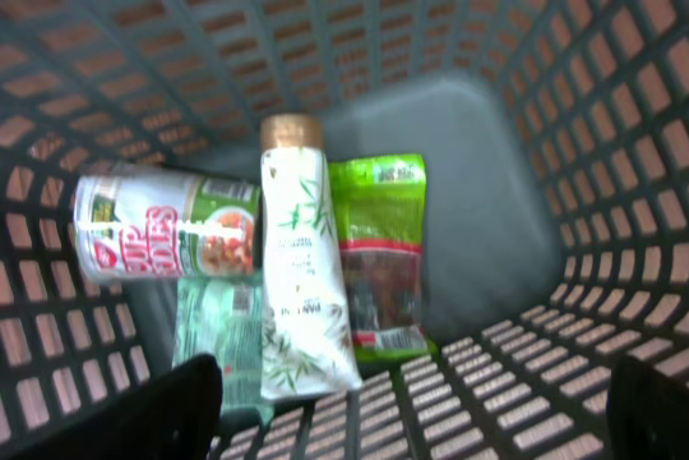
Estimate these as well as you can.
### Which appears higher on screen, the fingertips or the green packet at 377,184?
The green packet at 377,184

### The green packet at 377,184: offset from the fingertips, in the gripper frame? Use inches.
Left by 1.1 inches, down by 2.0 inches, forward by 10.7 inches

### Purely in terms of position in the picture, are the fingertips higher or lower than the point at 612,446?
Higher

